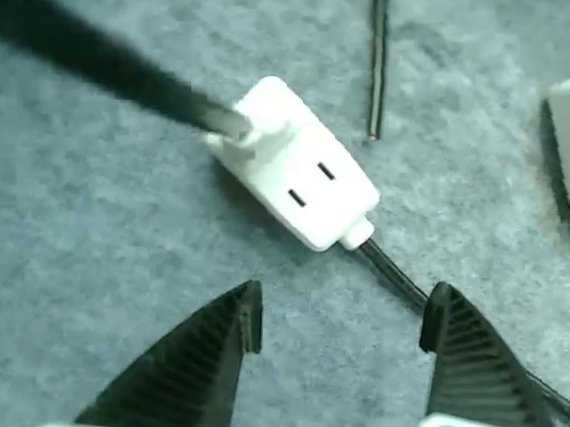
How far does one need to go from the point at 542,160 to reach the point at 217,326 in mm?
123

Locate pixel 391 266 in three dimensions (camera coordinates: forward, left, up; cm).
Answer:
(15.5, -3.7, -1.8)

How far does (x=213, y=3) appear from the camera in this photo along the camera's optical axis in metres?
0.14

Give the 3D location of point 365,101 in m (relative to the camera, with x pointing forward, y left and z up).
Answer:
(0.148, -0.027, 0.037)

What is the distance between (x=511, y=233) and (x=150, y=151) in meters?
0.13

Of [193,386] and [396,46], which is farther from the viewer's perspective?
[396,46]

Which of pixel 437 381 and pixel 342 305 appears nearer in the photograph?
pixel 437 381

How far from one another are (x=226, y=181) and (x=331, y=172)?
41 mm

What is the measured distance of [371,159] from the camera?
5.94 inches

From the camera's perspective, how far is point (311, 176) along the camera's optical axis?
12.8 cm

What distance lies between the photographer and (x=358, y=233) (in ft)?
0.46

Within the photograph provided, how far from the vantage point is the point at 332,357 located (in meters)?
0.16

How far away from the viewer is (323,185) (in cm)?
12.9

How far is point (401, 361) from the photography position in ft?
0.54

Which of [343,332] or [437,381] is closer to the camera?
[437,381]

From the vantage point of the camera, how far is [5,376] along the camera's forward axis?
16.1 centimetres

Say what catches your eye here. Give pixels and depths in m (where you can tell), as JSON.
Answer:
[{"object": "black cord", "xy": [168, 96]}, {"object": "glossy white outlet socket", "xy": [302, 176], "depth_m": 0.128}]

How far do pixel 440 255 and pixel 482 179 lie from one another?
0.03 m
